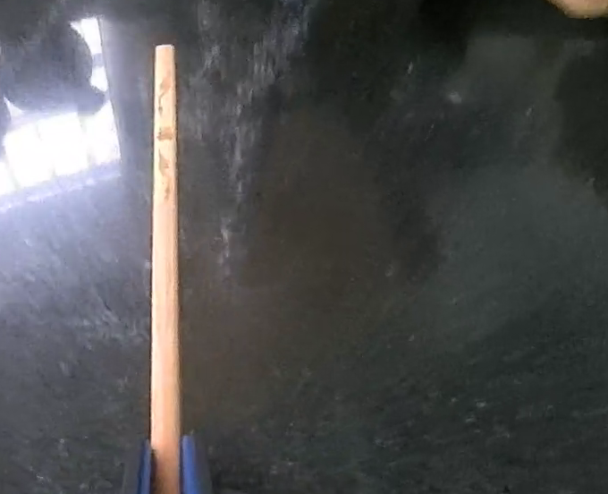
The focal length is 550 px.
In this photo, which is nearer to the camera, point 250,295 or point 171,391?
point 171,391

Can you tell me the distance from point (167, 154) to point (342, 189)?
0.210 ft

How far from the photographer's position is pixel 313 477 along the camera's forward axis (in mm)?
143

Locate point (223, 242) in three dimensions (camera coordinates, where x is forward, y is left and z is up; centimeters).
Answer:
(17.0, 2.5, 0.1)

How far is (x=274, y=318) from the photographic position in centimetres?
16.2

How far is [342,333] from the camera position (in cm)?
16.4

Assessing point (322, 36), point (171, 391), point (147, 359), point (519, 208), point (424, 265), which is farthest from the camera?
point (322, 36)

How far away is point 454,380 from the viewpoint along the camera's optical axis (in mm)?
164

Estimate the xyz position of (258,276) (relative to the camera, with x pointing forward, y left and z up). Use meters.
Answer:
(0.167, 0.014, -0.009)

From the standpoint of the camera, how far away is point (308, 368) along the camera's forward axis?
0.157 metres

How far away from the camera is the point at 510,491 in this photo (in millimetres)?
151

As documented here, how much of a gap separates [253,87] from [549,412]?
156 millimetres

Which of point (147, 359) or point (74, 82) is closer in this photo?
point (147, 359)

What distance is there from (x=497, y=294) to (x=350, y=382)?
6.3 centimetres

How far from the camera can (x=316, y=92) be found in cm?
20.7

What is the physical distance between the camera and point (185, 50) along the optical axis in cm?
20.8

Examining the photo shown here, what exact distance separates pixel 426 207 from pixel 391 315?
0.145ft

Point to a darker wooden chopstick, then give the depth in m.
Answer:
(164, 235), 0.136 m
